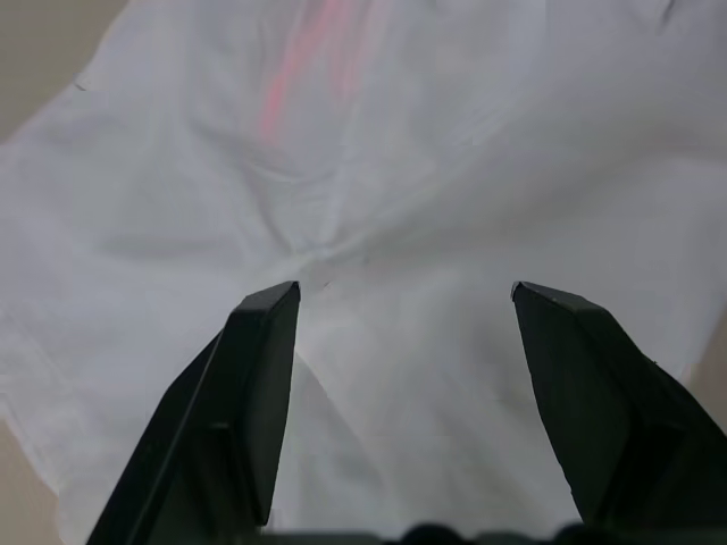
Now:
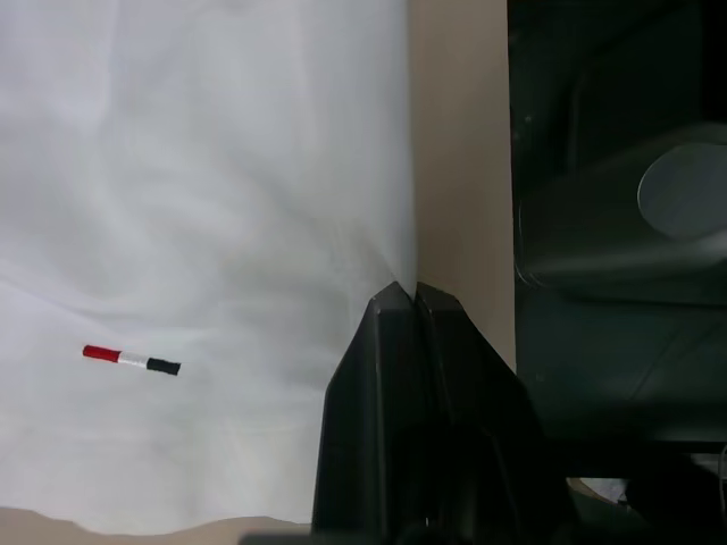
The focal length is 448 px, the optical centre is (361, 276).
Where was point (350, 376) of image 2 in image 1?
on the gripper
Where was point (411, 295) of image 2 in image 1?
on the gripper
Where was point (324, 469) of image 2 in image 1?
on the gripper
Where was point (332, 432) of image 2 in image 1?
on the gripper
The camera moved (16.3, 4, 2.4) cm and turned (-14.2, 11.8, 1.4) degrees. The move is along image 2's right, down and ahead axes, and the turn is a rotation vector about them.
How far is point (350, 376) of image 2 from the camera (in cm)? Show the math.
Match in image 1: it moves with the camera, so can't triangulate
Depth by eye ≈ 6.7 cm
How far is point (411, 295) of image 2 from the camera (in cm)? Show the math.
Match in image 1: it moves with the camera, so can't triangulate
Depth by eye ≈ 9.2 cm
